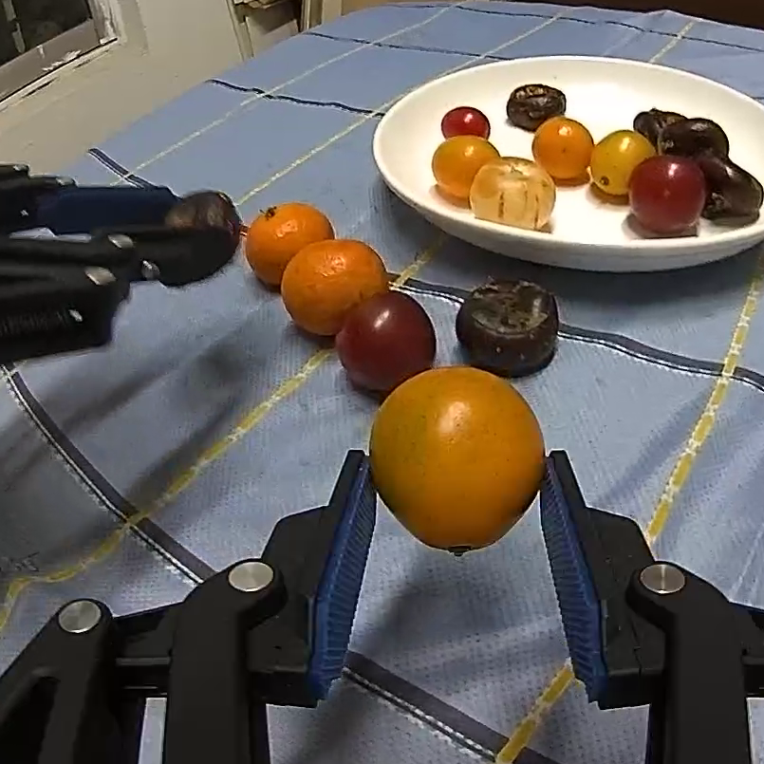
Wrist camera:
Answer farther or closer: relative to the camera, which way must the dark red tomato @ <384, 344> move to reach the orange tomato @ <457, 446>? Closer
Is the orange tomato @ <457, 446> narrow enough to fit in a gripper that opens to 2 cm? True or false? False
